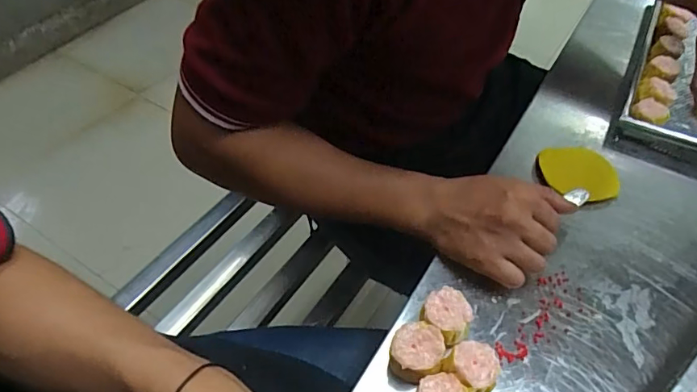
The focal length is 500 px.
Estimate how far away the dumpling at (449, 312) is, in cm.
40.2
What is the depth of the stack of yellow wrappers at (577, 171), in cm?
53.5
